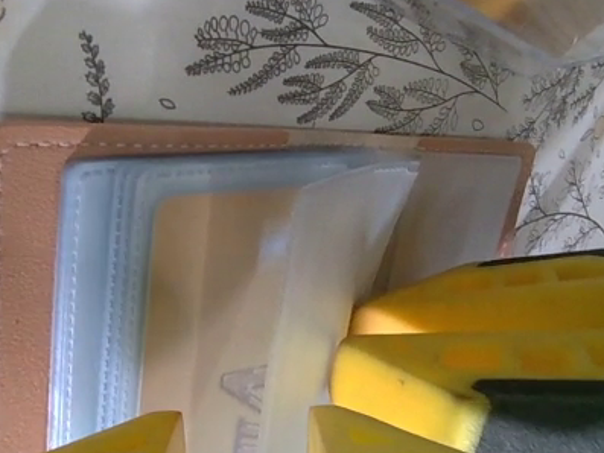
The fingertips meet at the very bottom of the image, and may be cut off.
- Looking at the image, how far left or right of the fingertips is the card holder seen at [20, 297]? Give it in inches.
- The horizontal offset in the image from the tool tip to the card holder seen at [20, 297] is 1.4 inches left.
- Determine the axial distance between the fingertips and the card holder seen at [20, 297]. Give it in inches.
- In the gripper's forward direction, the gap from the tips to the card holder seen at [20, 297] measures 0.3 inches.
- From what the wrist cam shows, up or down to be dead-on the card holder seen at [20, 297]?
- To point straight at the card holder seen at [20, 297], the robot's hand shifts in its camera picture up.
